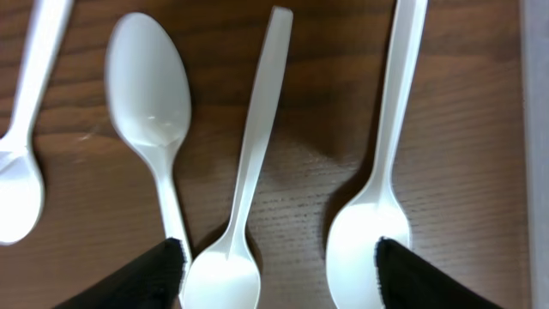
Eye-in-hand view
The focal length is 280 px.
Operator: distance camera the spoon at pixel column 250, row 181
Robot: approximately 13.3 centimeters
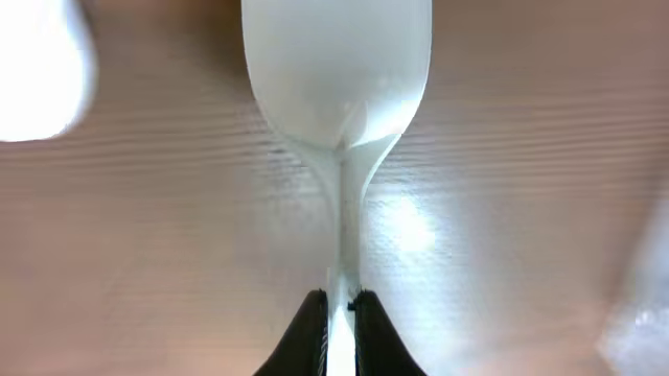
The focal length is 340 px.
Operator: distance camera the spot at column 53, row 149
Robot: approximately 13.3 centimeters
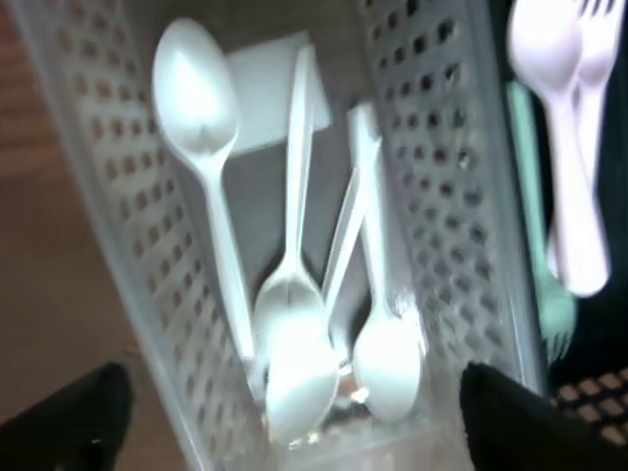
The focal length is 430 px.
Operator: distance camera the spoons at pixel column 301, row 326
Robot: approximately 22.3 centimeters
